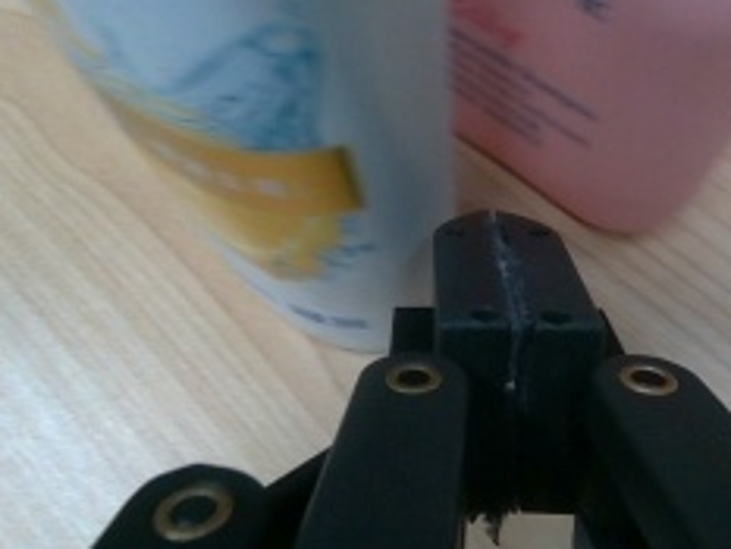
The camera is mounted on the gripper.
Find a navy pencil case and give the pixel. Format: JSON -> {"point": null}
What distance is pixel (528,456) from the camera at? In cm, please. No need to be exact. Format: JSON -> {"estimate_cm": 8}
